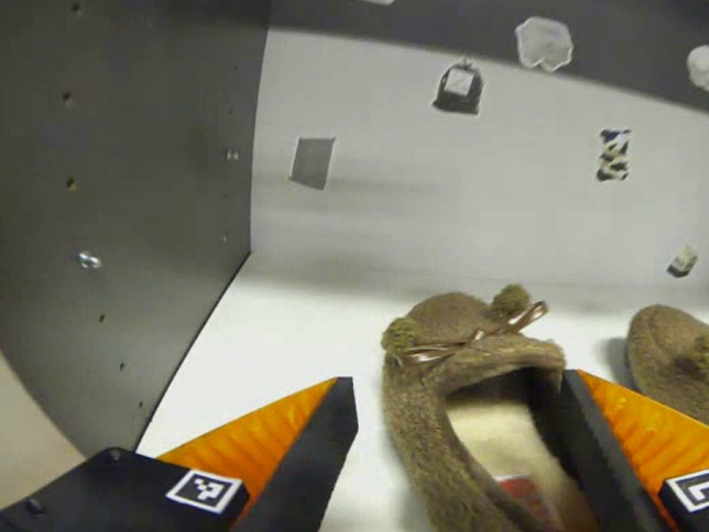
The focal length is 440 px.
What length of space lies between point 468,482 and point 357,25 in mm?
321

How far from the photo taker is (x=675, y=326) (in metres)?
0.223

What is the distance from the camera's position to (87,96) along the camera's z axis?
0.399ft

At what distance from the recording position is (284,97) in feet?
1.033

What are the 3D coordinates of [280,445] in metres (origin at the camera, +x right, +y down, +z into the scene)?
(-0.023, 0.057, 0.112)

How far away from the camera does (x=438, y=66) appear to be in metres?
0.288

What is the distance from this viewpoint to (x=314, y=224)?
0.379m

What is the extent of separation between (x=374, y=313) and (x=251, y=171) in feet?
0.535

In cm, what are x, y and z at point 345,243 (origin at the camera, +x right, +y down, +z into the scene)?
(-0.8, -2.2, 38.6)

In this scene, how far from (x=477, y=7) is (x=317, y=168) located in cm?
19.2

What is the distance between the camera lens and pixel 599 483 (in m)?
0.089

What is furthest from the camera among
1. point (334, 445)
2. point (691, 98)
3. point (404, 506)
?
point (691, 98)

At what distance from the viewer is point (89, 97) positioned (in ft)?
0.403

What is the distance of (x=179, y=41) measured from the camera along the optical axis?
170mm

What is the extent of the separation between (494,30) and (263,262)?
29.0 centimetres

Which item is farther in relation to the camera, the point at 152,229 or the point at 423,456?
the point at 152,229

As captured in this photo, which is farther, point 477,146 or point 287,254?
point 287,254

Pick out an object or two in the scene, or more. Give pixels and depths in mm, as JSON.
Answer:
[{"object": "white shelf", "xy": [267, 337], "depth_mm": 298}]
